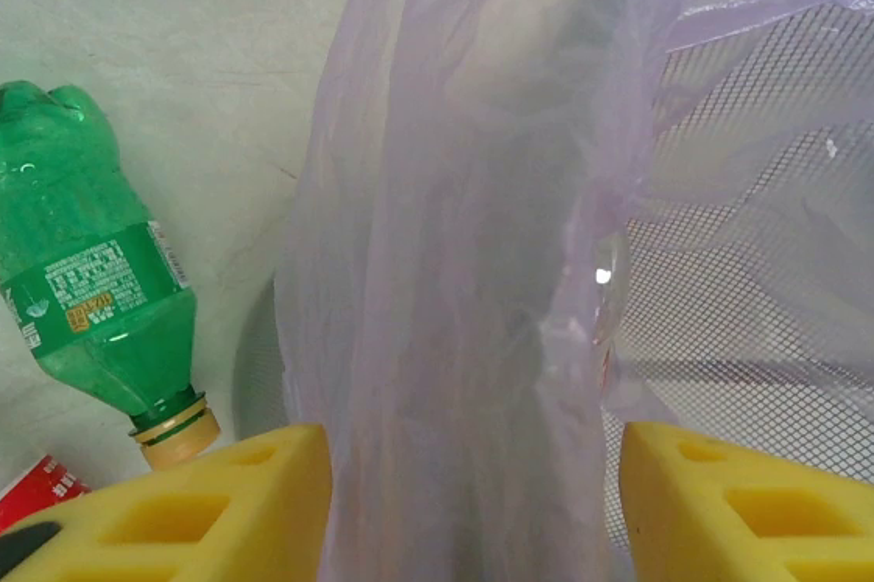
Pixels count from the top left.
How far ahead of your fingertips is the green bottle near x=97, y=301, counting only the way the gripper faces? Use cm. Format: JSON
=> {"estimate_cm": 12.4}
Sideways adjustment for the green bottle near x=97, y=301? Use cm. Format: JSON Use signs: + is left.
=> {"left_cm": 14.0}
